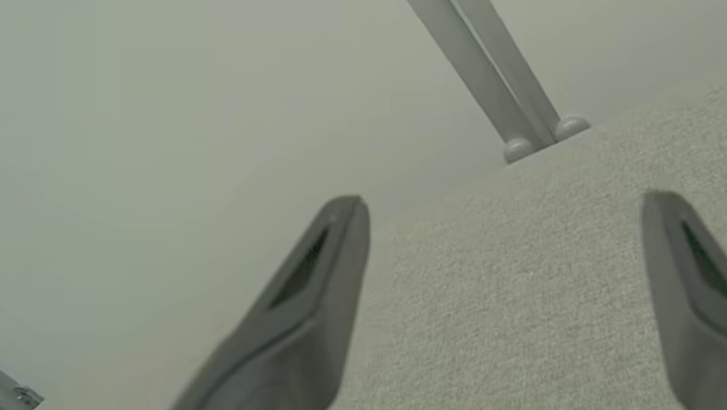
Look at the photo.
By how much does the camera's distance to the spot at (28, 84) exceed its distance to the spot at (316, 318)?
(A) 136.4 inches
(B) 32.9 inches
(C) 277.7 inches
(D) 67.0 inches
(B)
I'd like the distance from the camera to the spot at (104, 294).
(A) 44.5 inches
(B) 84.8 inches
(A)
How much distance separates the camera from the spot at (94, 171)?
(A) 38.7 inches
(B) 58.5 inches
(A)
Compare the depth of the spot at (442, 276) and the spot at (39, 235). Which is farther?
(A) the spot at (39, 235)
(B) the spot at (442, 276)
(A)
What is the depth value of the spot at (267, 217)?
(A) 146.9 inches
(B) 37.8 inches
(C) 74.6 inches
(B)
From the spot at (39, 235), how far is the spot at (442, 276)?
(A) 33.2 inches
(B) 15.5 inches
(A)
